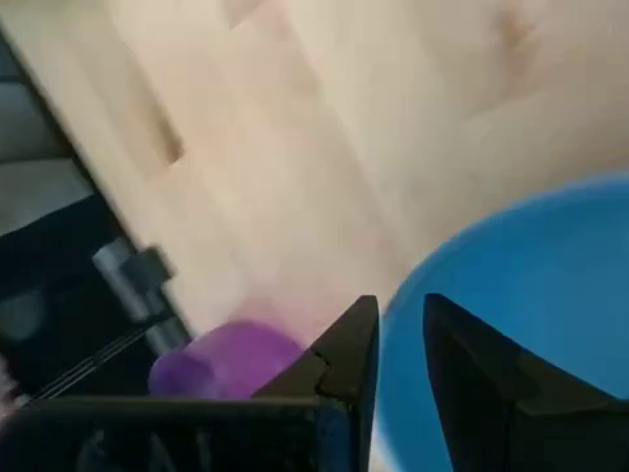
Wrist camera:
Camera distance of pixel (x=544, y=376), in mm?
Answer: Approximately 60 millimetres
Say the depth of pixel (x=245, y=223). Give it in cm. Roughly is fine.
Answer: Approximately 23 centimetres
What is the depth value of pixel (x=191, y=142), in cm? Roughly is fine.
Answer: Approximately 22 centimetres
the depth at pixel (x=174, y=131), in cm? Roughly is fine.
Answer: Approximately 23 centimetres
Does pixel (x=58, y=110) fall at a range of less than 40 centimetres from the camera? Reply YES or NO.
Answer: YES
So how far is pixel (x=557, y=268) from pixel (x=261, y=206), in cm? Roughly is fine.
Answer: Approximately 14 centimetres
